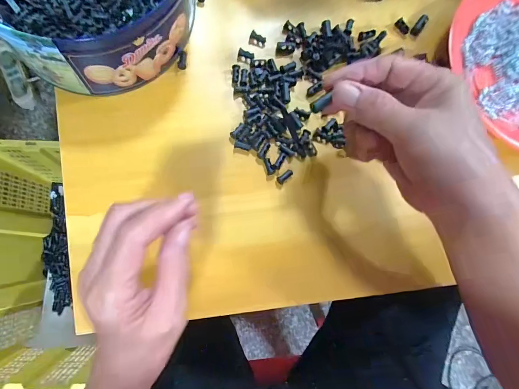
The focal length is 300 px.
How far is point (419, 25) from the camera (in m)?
0.301
